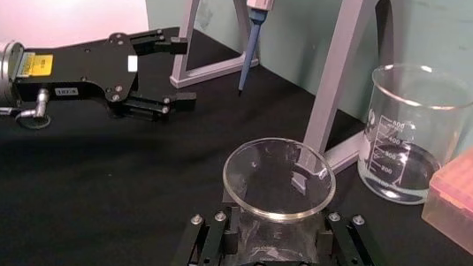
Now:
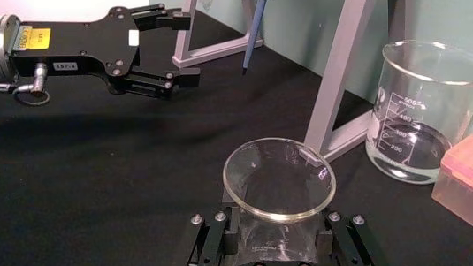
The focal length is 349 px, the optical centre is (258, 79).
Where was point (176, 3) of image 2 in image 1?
[174, 22]
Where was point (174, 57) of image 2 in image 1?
[172, 78]
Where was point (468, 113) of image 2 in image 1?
[455, 134]
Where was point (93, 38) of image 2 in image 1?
[93, 64]
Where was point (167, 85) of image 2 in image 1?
[164, 110]
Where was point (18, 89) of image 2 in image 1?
[20, 114]
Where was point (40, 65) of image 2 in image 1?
[42, 91]
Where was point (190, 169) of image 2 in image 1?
[186, 190]
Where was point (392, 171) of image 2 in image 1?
[384, 192]
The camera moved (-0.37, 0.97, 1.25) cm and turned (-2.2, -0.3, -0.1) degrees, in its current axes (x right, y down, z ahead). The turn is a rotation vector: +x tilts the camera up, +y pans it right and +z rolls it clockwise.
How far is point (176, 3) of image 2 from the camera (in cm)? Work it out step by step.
Same point in image 1: (174, 22)
Lens distortion: small
Corrected for the turn = (174, 22) rotated by (2.2, 0.3, 0.1) degrees = (175, 8)
Shift in y = 8 - 3 = 5 px, too small to triangulate
Depth by eye ≈ 90.0 cm
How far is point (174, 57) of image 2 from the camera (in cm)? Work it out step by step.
Same point in image 1: (172, 78)
Lens distortion: small
Corrected for the turn = (172, 78) rotated by (2.2, 0.3, 0.1) degrees = (174, 64)
Shift in y = 64 - 57 = 7 px, too small to triangulate
Depth by eye ≈ 54.5 cm
